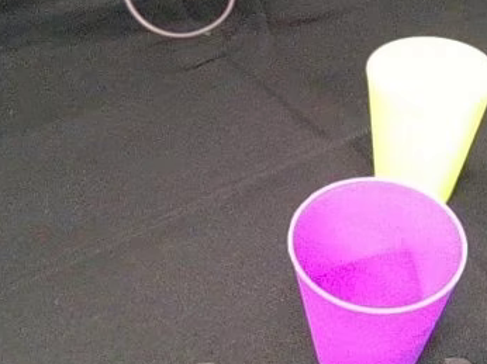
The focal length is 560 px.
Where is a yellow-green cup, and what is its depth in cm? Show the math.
Location: (431, 86)
Endpoints: (368, 89), (476, 131)
Span in the image = sqrt((476 - 368)**2 + (131 - 89)**2) = 116 px
Actual span ~ 5.7 cm
Depth = focal length * actual span / span in the image = 560 * 5.7 / 116 = 27.5 cm
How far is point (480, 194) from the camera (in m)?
0.33
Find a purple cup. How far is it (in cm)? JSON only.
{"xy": [377, 249], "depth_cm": 24.5}
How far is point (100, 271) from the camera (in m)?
0.30
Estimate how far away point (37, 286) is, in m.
0.29
